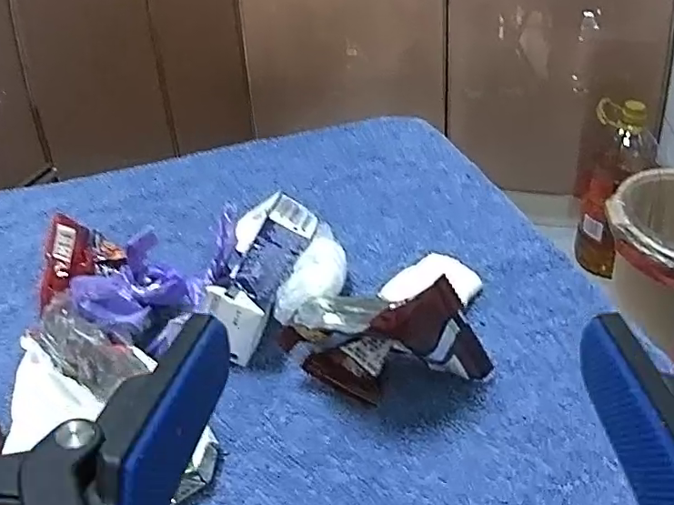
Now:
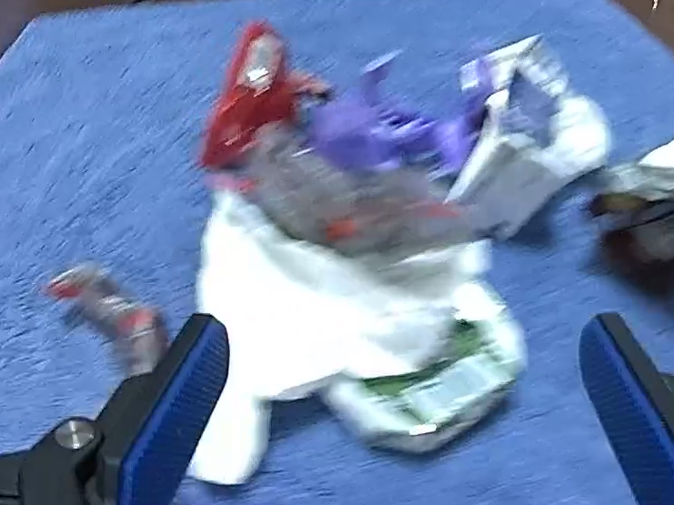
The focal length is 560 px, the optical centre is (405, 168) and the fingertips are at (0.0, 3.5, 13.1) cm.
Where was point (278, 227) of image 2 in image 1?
[58, 367]
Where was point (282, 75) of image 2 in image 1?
[80, 251]
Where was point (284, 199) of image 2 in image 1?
[59, 347]
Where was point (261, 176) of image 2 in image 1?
[48, 331]
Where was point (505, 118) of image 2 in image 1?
[237, 269]
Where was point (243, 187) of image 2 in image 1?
[40, 338]
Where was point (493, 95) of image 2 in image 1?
[234, 250]
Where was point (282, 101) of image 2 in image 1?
[84, 271]
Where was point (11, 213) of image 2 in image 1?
out of view
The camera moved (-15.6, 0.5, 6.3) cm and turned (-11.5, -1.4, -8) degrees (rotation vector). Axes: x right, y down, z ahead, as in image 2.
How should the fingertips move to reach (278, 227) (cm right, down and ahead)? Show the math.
In image 1: (58, 367)
Lens distortion: too large to triangulate
Depth by eye ≈ 22.4 cm
Right of the camera = (x - centre x) × depth / focal length = (278 - 405) × 22.4 / 560 = -5.1 cm
Down from the camera = (y - centre y) × depth / focal length = (227 - 168) × 22.4 / 560 = 2.4 cm
Offset = (right, down, depth) - fingertips = (-5.1, 2.4, 22.4) - (0.0, 3.5, 13.1) = (-5.1, -1.1, 9.3) cm
Between the fingers? no
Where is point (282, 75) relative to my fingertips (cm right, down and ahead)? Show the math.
In image 1: (80, 251)
Lens distortion: too large to triangulate
Depth by eye ≈ 29.4 cm
Right of the camera ≈ -6.6 cm
Down from the camera ≈ -5.0 cm
Offset = (right, down, depth) - fingertips = (-6.6, -5.0, 29.4) - (0.0, 3.5, 13.1) = (-6.6, -8.5, 16.3) cm
Between the fingers? no
